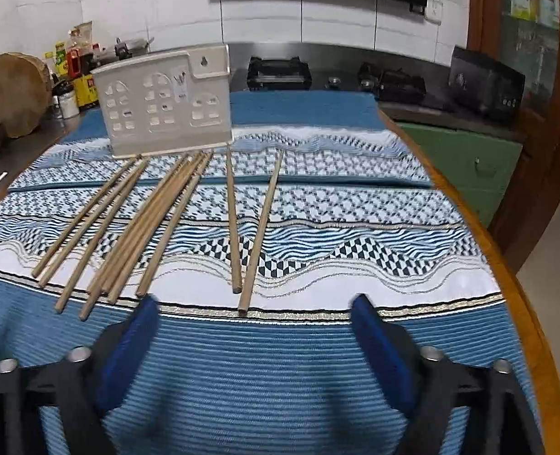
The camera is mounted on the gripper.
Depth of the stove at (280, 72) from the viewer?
82.3 centimeters

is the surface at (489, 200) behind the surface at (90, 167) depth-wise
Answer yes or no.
Yes

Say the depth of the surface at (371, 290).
21.2 centimeters

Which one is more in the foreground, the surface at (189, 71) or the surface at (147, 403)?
The surface at (147, 403)

